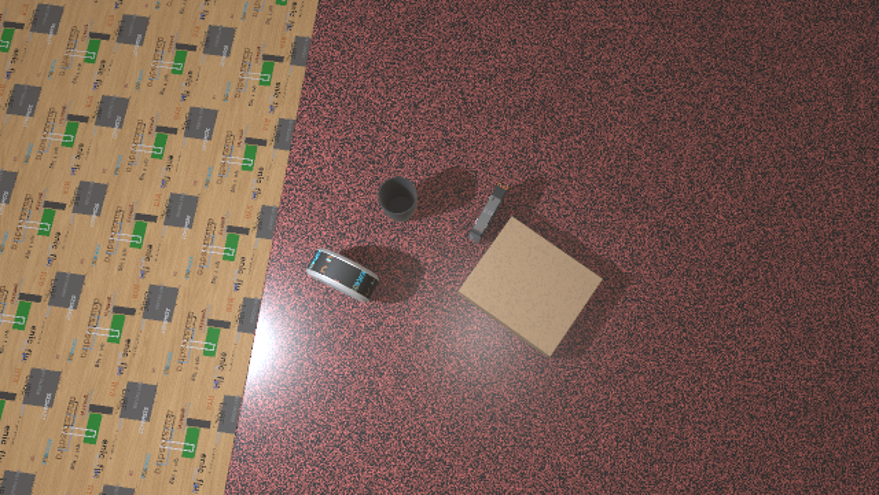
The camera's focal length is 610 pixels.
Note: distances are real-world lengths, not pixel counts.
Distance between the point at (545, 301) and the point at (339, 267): 25.4 centimeters
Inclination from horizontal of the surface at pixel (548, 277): 0 deg
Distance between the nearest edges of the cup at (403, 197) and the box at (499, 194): 7.4 centimeters
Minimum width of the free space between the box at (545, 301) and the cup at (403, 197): 10.3 centimeters
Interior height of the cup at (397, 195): 6.2 centimeters
